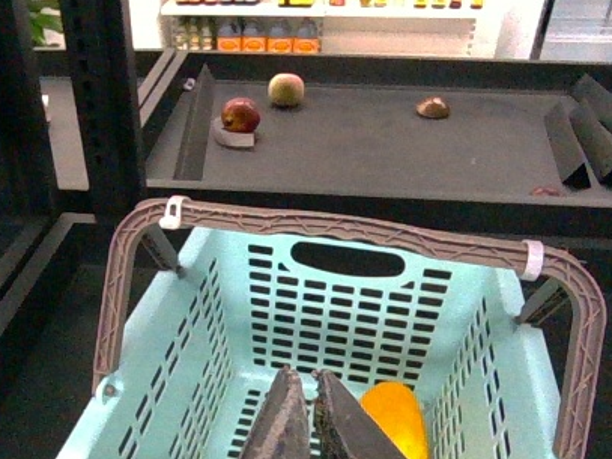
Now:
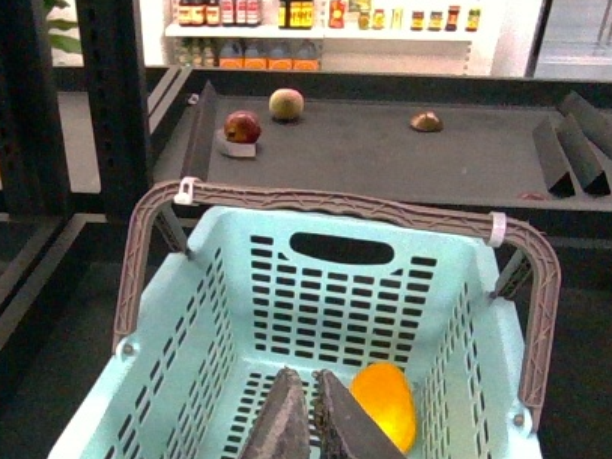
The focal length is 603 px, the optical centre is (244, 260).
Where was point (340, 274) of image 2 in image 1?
[346, 287]
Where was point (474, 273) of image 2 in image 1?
[494, 290]
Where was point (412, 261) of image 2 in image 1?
[425, 273]
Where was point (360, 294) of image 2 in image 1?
[367, 307]
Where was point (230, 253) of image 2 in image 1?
[226, 265]
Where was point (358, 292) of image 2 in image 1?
[365, 306]
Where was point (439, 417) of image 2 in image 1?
[455, 448]
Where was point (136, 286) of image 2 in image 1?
[117, 319]
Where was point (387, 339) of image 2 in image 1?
[396, 355]
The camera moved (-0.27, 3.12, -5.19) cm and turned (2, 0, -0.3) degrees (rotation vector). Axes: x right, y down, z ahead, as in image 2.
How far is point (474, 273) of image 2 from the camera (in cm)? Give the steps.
In image 1: (494, 290)
Lens distortion: small
With the camera's turn undone = (494, 290) rotated by (-2, 0, 0.3) degrees = (494, 312)
Parallax in y = 312 − 273 = 39 px
Pixels from centre = 312 − 260 = 52 px
Depth = (focal length × move down − pixels from centre × move ahead) / parallax = (603 × 3.12 − 52 × (-5.19)) / 39 = (1881.36 − (-269.88)) / 39 = 2151.24 / 39 = 55.2 cm
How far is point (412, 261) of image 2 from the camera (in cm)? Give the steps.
In image 1: (425, 273)
Lens distortion: small
With the camera's turn undone = (425, 273) rotated by (-2, 0, 0.3) degrees = (425, 295)
Parallax in y = 295 − 261 = 34 px
Pixels from centre = 295 − 260 = 35 px
Depth = (focal length × move down − pixels from centre × move ahead) / parallax = (603 × 3.12 − 35 × (-5.19)) / 34 = (1881.36 − (-181.65)) / 34 = 2063.01 / 34 = 60.7 cm
